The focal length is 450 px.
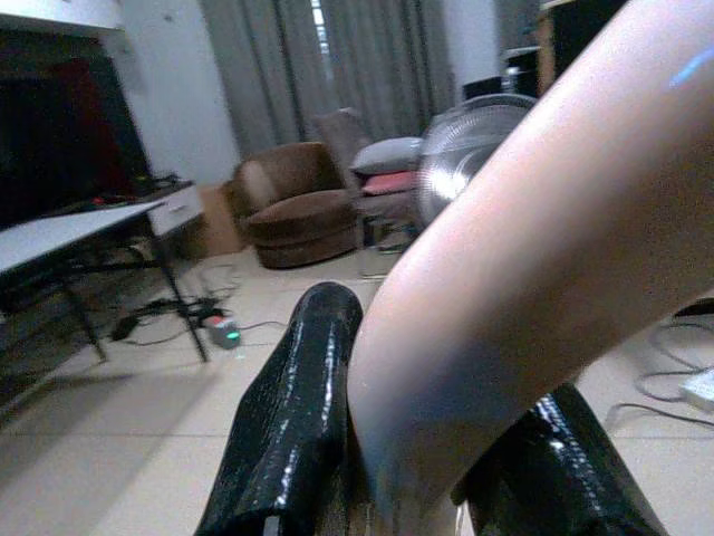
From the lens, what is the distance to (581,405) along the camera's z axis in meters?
0.066

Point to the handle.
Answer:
(526, 279)

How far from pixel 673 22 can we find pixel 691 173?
0.057 ft

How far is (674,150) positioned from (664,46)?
12mm

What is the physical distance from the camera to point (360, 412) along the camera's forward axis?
0.200 ft

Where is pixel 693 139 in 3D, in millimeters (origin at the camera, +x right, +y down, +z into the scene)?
(37, -13, 49)

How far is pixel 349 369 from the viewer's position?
0.214 feet

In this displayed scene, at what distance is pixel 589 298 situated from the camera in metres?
0.060

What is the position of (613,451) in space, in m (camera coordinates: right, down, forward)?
(0.036, 0.026, 0.063)

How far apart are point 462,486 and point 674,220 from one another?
4.5 centimetres

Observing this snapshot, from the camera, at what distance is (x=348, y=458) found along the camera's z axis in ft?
0.197

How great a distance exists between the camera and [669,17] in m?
0.052

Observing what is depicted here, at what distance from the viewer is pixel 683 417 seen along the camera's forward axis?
0.998m

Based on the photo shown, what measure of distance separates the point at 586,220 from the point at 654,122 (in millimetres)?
13

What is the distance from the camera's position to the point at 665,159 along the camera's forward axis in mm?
51
